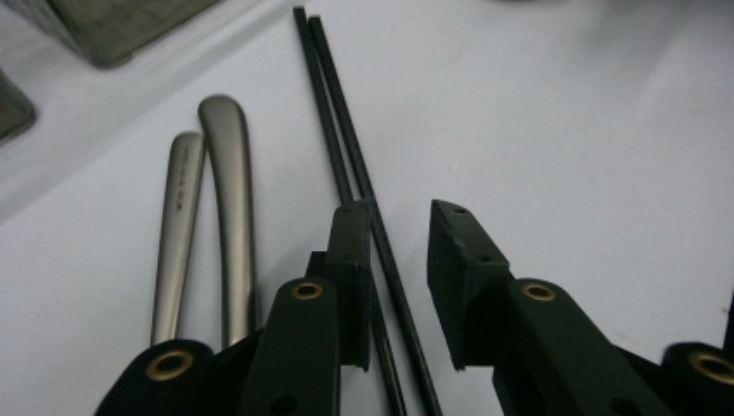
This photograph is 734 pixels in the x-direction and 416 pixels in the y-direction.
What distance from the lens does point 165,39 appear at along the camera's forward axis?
0.606 feet

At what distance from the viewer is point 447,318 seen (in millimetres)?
85

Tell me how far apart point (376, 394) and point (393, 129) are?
0.354 ft

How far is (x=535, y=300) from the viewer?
68 millimetres

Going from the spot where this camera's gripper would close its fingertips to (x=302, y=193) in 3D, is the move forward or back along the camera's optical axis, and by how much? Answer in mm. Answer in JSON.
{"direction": "forward", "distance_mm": 36}

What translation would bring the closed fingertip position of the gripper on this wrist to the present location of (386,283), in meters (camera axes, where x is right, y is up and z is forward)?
(-0.003, -0.019, 0.021)

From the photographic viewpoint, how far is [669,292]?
5.58 inches

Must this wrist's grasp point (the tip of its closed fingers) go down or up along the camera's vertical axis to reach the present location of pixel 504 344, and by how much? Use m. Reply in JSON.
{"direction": "down", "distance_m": 0.019}

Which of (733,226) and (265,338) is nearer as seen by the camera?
(265,338)

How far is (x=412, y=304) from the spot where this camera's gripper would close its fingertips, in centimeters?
3.2

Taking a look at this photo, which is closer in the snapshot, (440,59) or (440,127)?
(440,127)

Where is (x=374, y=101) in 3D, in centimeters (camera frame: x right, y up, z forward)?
(0.4, 5.0, 17.7)

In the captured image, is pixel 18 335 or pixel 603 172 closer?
pixel 18 335

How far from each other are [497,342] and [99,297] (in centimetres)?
12.5

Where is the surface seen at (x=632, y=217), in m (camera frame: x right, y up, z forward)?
(0.112, -0.004, 0.157)

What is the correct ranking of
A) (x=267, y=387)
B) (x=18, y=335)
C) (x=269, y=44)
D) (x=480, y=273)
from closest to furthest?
(x=267, y=387) < (x=480, y=273) < (x=18, y=335) < (x=269, y=44)

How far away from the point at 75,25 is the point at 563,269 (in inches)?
8.53

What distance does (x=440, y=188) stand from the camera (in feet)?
0.51

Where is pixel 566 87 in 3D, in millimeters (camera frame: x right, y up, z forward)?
(103, 62, 193)

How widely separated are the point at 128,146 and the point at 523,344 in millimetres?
161

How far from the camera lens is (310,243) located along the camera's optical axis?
13.9 centimetres

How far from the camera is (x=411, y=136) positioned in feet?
0.55

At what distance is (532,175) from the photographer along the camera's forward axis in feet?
0.54

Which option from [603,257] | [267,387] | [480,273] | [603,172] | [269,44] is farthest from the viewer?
[269,44]

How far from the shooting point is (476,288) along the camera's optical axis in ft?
0.25

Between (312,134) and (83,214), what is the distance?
3.61 inches

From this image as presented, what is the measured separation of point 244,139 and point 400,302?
3.57 inches
